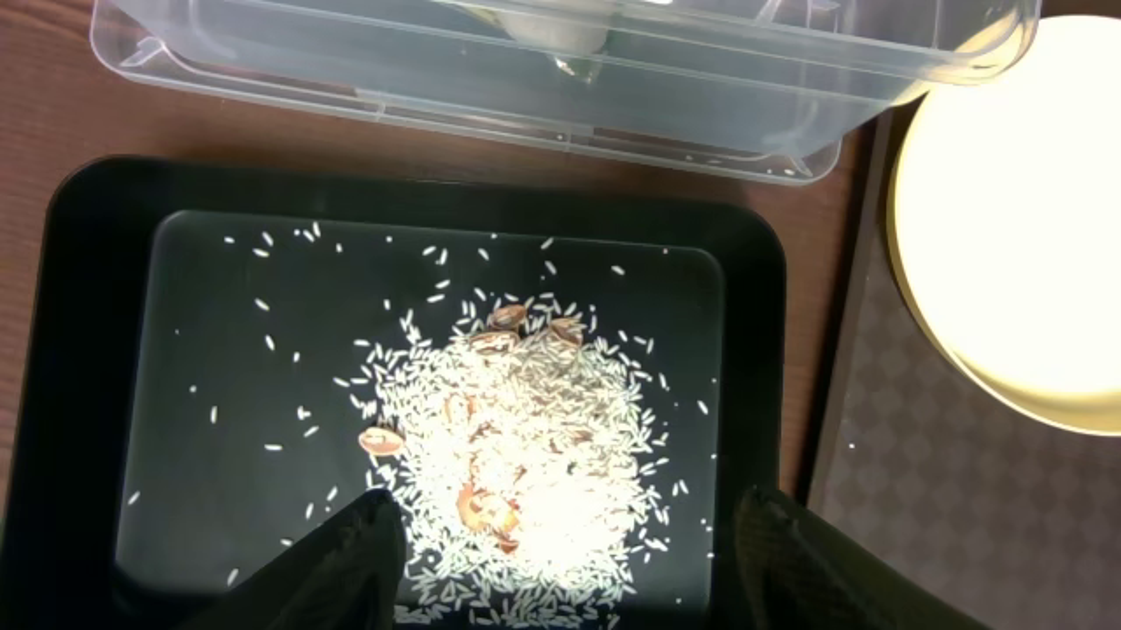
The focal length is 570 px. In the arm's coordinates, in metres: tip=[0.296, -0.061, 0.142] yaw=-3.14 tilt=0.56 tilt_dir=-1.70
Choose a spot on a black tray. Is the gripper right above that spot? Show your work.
Black tray: at (72, 562)
Spot straight below the gripper: (532, 430)
Error right in the picture ≈ -0.174 m
Error up in the picture ≈ -0.051 m
Picture right, in the arm's axes = (cos(yaw), sin(yaw)) = (cos(-3.14), sin(-3.14)) = (-1.000, -0.002)
Picture up, in the arm's axes = (-sin(yaw), cos(yaw)) = (0.002, -1.000)
Move = error right × picture right + error up × picture up = -0.174 × (-1.000, -0.002) + (-0.051) × (0.002, -1.000) = (0.174, 0.051) m
New position = tip + move = (0.296, -0.061) + (0.174, 0.051) = (0.470, -0.010) m
Distance to move = √(0.174² + 0.051²) = 0.181 m
Lined up (within 0.02 m)? 0.181 ≥ 0.02, so no
